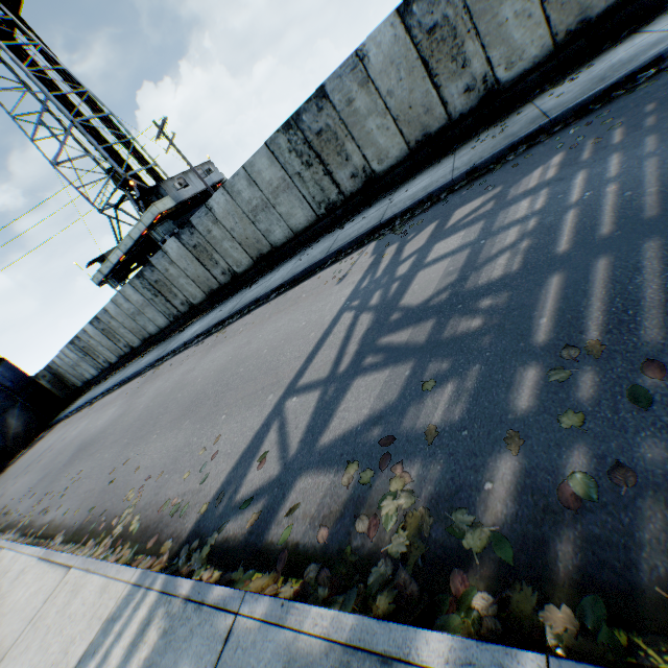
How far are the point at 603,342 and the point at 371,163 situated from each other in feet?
31.1

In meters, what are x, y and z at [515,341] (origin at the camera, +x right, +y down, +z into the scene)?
(1.55, 0.07, 2.85)

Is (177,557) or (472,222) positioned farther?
(472,222)

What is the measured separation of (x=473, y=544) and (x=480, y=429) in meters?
0.78

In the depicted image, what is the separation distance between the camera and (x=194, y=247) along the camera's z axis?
14.3 metres

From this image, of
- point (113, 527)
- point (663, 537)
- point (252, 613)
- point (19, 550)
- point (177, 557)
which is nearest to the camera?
point (663, 537)

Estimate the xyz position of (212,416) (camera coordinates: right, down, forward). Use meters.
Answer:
(-2.17, 1.48, 5.96)

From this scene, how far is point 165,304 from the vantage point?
17312 millimetres

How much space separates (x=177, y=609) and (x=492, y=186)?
7.07 meters

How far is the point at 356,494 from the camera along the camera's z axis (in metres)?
2.69

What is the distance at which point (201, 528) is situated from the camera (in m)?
3.64

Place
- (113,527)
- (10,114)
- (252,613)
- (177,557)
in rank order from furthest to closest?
(10,114) → (113,527) → (177,557) → (252,613)

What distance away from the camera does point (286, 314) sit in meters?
7.98

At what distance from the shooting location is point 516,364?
8.73 feet

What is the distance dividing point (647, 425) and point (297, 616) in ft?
7.46

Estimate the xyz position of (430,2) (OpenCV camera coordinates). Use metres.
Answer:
(2.21, -7.60, 7.66)

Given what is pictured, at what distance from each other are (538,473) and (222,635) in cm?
230

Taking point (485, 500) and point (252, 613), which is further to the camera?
point (252, 613)

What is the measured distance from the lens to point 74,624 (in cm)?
341

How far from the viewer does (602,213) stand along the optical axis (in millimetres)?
3414

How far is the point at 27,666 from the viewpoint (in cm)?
337

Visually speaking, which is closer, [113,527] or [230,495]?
[230,495]

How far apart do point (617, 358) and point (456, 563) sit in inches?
65.1
